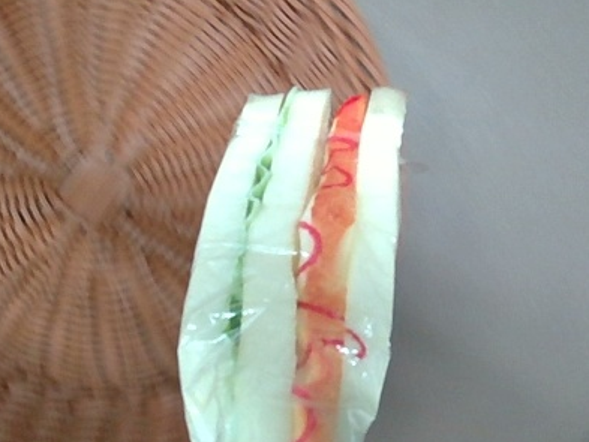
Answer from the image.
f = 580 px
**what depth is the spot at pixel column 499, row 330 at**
~30.2 cm.

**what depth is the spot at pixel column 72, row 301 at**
~30.4 cm.

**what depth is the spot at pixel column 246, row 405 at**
~11.0 cm.

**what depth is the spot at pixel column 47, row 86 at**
~29.4 cm.

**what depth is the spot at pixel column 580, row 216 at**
~29.3 cm.

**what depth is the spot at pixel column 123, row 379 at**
~30.6 cm.

